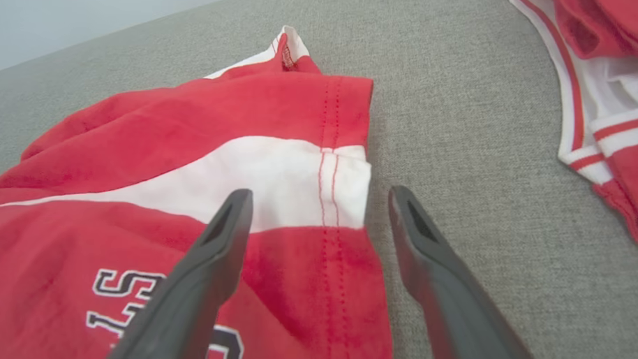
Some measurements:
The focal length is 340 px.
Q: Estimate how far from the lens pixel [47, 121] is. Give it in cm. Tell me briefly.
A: From the viewpoint of this photo, pixel [47, 121] is 29.5 centimeters away.
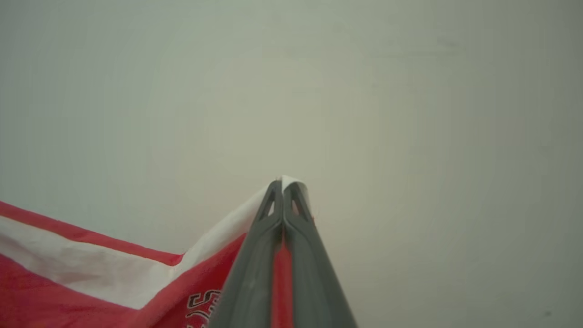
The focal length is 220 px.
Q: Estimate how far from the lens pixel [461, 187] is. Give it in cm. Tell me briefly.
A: From the viewpoint of this photo, pixel [461, 187] is 27.3 centimeters away.
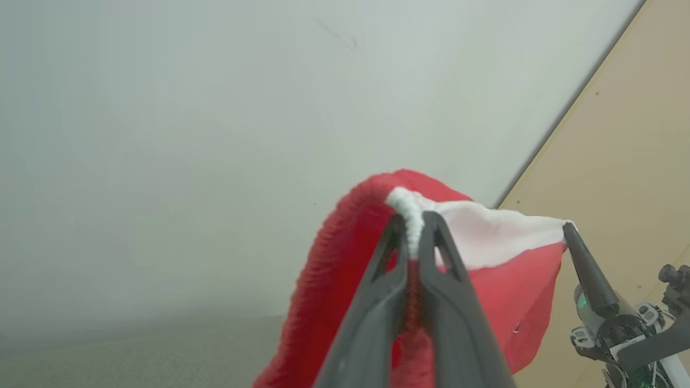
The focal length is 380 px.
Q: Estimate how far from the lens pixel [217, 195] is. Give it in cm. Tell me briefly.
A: From the viewpoint of this photo, pixel [217, 195] is 66.5 centimeters away.
